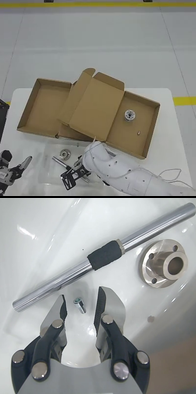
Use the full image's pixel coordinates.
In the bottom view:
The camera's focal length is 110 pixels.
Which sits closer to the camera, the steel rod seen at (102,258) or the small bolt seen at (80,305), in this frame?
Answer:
Closer: the steel rod
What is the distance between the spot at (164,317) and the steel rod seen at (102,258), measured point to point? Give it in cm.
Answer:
The distance is about 12.0 cm.
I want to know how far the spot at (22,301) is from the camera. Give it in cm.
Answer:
12.9 cm or so.
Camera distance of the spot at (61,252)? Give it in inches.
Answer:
4.9 in, roughly.
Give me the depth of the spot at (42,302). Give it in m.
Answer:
Somewhere near 0.142 m.
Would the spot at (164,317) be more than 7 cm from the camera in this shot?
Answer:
yes
